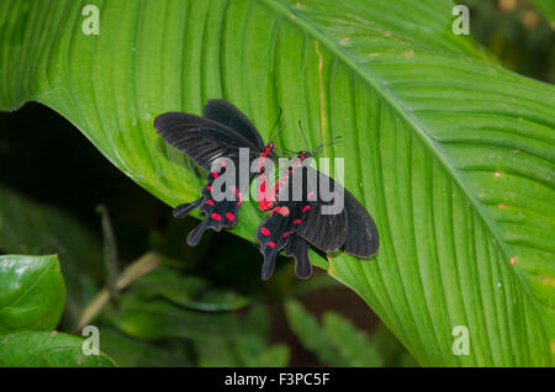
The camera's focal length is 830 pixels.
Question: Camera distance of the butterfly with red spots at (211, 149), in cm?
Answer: roughly 40.3 cm

